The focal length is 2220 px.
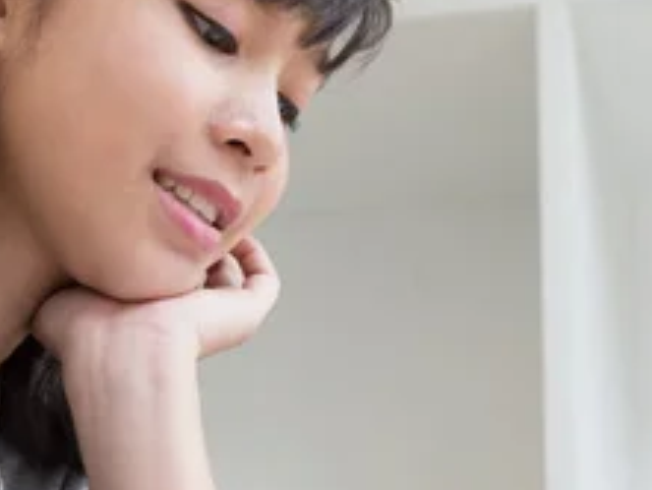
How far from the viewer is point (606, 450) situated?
5.45ft

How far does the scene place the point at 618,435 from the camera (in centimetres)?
175

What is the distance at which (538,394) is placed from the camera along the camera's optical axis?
6.09 ft

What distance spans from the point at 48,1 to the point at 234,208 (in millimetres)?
130

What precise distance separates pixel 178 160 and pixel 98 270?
76 mm

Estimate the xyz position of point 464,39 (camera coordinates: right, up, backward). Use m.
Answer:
(0.11, 0.16, -1.70)

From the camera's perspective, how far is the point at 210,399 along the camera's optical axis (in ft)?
6.37

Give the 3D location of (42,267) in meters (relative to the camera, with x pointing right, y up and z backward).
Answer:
(-0.14, -0.01, -1.08)

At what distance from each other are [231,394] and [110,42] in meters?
0.94

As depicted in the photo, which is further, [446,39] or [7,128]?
[446,39]

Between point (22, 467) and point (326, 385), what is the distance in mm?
804

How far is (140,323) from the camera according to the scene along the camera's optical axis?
1.09 m

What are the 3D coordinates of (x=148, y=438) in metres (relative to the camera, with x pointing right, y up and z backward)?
(-0.08, -0.09, -1.05)

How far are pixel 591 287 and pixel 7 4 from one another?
0.68 metres

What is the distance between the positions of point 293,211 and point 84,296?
2.89 feet

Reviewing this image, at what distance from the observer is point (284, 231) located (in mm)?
1975

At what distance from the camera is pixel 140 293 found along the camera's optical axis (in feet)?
3.61

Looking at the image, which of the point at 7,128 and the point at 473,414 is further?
the point at 473,414

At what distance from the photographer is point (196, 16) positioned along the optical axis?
1.04 meters

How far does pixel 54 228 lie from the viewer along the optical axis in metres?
1.06

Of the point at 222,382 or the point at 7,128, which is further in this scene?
the point at 222,382
